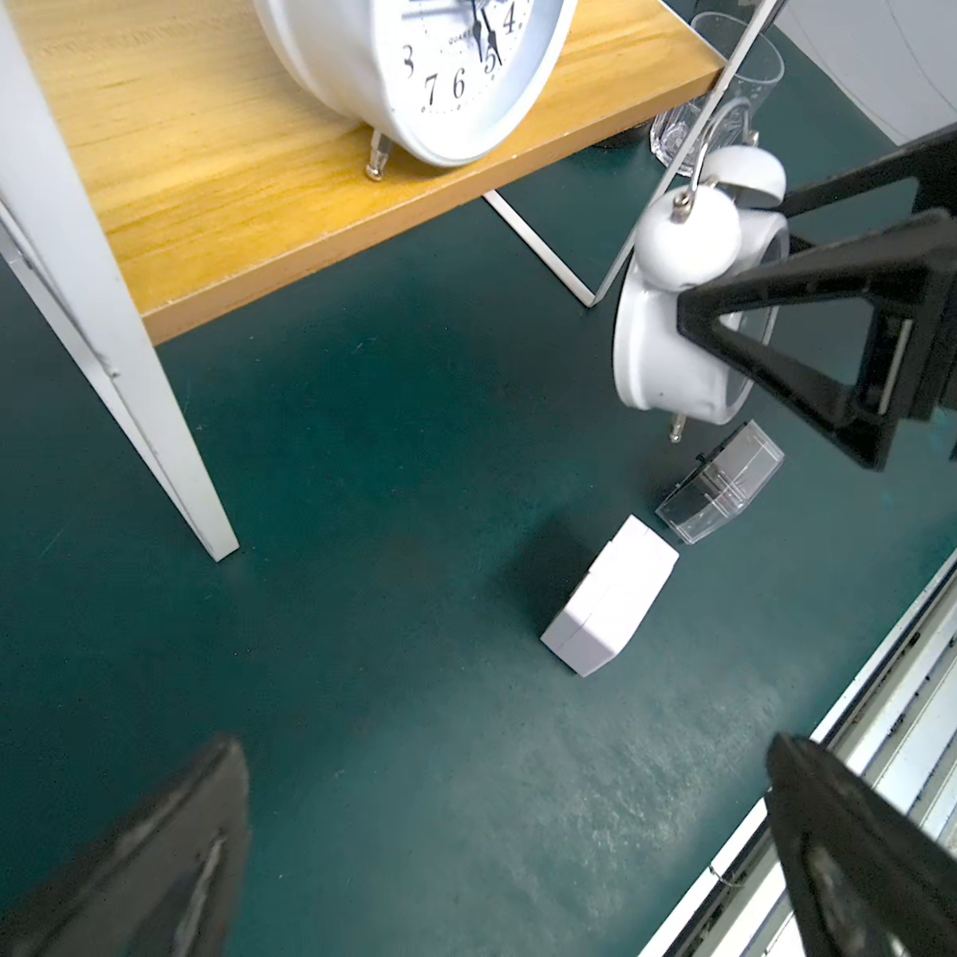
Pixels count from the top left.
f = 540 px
Along where the gripper points, the separation between its tips and the round white clock at pixel x=435, y=71 is 0.113 metres.
The lateral shift required before the jaws line up with the round white clock at pixel x=435, y=71 is 0.022 metres to the left.
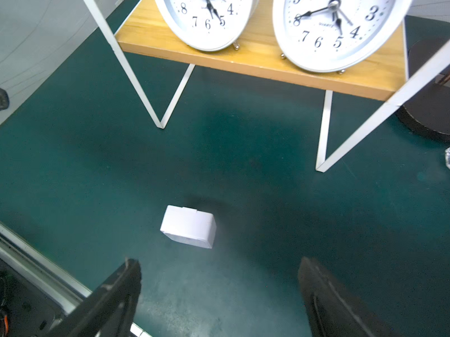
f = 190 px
Along where the gripper points, the separation between its tips and the round white clock at pixel x=329, y=33 is 0.126 metres.
The lateral shift required before the jaws line up with the round white clock at pixel x=329, y=33 is 0.091 metres to the right.
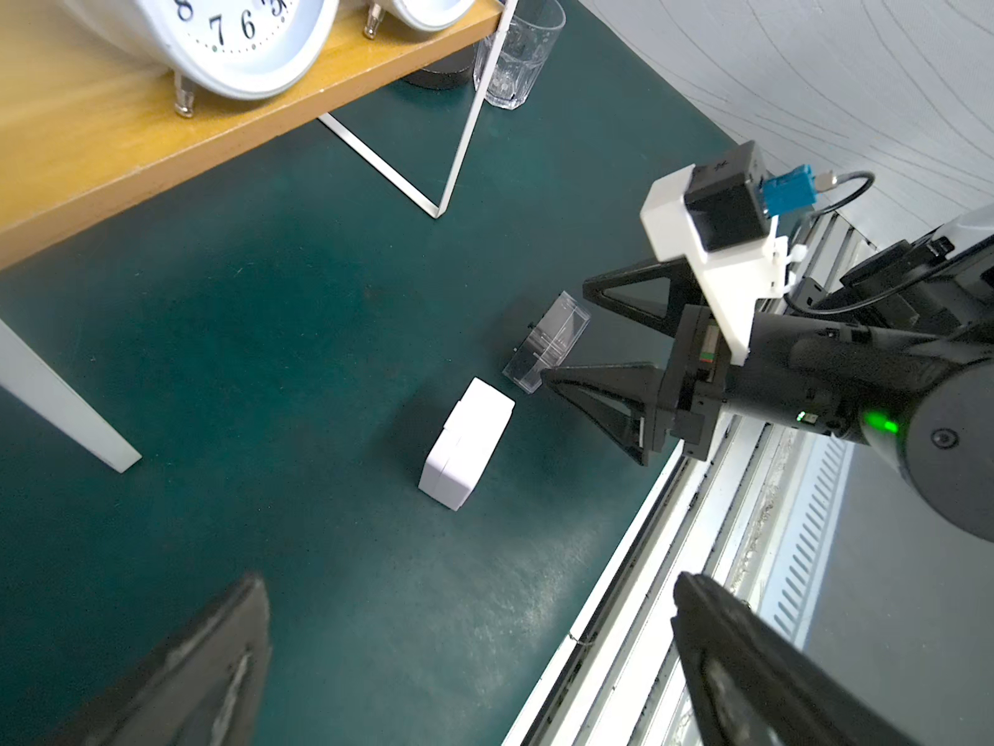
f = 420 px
Along where the gripper points, the separation between its tips and the round white clock at pixel x=240, y=48 is 0.107 metres.
The lateral shift required before the jaws line up with the round white clock at pixel x=240, y=48 is 0.080 metres to the left.
